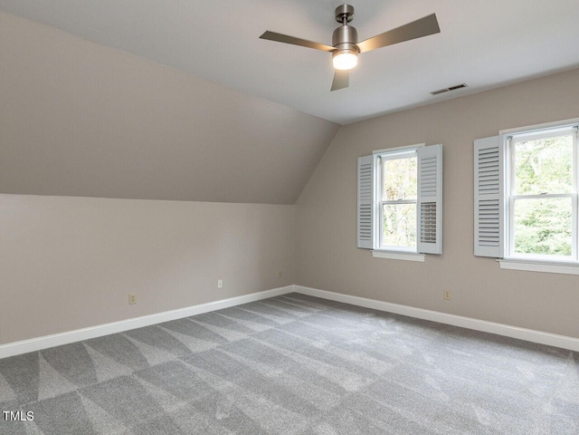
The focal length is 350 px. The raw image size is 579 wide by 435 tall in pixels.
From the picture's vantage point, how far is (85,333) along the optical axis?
144 inches

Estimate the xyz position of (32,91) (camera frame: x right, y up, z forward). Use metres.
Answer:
(-2.05, 1.00, 2.79)

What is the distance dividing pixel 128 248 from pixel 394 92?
11.5 feet

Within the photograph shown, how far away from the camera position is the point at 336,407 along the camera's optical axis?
7.79 ft

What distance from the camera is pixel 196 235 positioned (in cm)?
470

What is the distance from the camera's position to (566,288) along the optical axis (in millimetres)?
3391

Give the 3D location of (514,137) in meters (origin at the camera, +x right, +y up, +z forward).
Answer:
(2.39, 0.85, 3.73)

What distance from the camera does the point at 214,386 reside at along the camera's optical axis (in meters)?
2.65

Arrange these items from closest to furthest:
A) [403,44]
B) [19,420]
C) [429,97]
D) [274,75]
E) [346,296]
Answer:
1. [19,420]
2. [403,44]
3. [274,75]
4. [429,97]
5. [346,296]

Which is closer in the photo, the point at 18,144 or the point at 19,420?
the point at 19,420

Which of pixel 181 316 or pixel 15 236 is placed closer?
pixel 15 236

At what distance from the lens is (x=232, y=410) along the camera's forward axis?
2334mm

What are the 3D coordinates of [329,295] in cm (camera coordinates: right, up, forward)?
(62, -121, 542)

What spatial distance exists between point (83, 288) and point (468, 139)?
454 cm

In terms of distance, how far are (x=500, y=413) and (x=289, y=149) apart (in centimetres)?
377

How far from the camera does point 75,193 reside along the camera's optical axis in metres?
3.65

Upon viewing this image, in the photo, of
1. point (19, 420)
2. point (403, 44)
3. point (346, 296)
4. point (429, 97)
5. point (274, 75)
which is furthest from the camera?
point (346, 296)

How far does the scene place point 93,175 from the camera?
3.62 metres

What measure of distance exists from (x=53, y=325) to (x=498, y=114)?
5.11m

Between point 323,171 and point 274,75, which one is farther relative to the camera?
point 323,171

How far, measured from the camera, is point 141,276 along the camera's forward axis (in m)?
4.16

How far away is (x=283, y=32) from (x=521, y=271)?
10.8 ft

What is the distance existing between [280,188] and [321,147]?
2.96 feet
